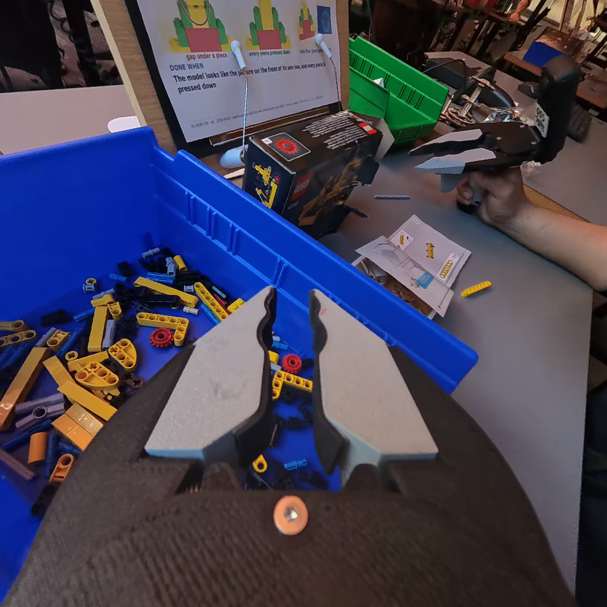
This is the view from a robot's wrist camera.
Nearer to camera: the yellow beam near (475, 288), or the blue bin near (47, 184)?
blue bin
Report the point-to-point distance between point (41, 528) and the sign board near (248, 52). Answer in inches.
14.4
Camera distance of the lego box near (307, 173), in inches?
8.3
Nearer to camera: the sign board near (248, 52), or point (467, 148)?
sign board near (248, 52)
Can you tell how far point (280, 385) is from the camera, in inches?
8.6
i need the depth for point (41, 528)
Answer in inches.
1.9
